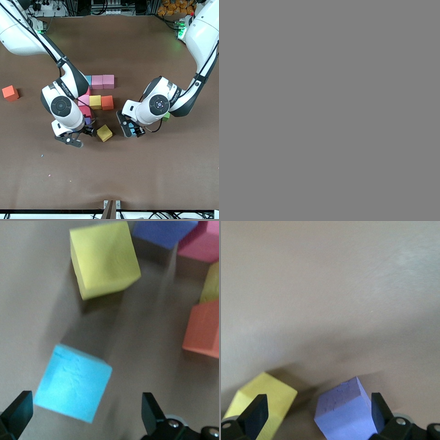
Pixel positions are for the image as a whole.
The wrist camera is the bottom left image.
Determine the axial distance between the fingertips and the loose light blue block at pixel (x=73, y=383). 1.9 cm
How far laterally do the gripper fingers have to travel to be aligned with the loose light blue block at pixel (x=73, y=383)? left 1.5 cm
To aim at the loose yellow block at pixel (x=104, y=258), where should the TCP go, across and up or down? right 1.5 cm / up 13.3 cm
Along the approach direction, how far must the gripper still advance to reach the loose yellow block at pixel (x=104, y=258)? 3.2 cm
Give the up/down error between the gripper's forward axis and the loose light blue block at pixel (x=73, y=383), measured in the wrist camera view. up 1.0 cm
